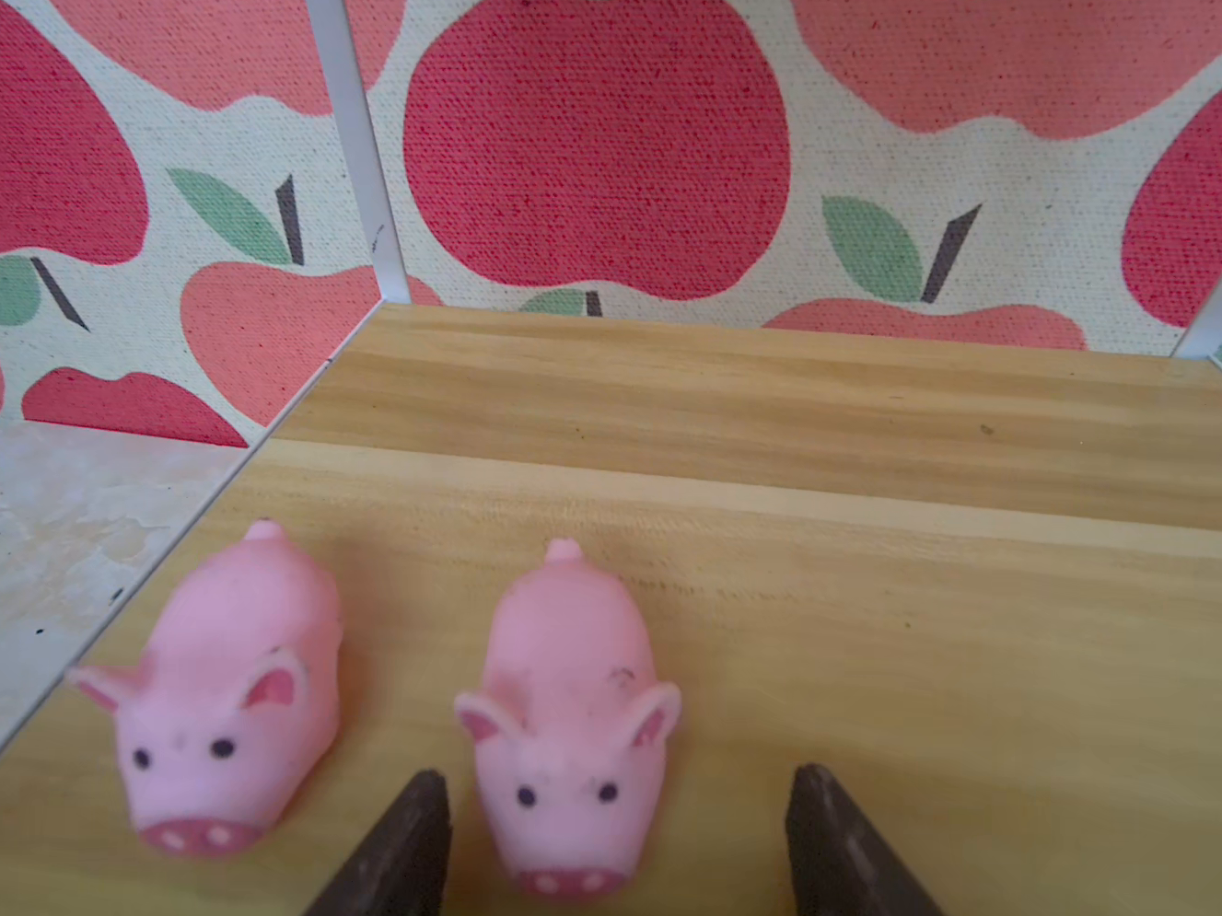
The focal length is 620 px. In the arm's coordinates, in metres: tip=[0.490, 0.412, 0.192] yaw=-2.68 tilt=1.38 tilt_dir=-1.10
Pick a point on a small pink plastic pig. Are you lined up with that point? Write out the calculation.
Small pink plastic pig: pixel (565, 735)
Going straight down, the gripper lands at: (609, 800)
Offset right in the image: about -0.005 m
Offset up in the image: about 0.003 m
Image right, in the arm's axes = (cos(yaw), sin(yaw)) = (cos(-2.68), sin(-2.68)) = (-0.895, -0.445)
Image up, in the arm's axes = (-sin(yaw), cos(yaw)) = (0.445, -0.895)
Move = offset right * image right + offset up * image up = -0.005 * (-0.895, -0.445) + 0.003 * (0.445, -0.895) = (0.006, 0.000) m
Target = tip + move = (0.490, 0.412) + (0.006, 0.000) = (0.496, 0.412) m
Distance to move = sqrt(0.006^2 + 0.000^2) = 0.006 m
Lined up (within 0.02 m)? 0.006 < 0.02, so yes
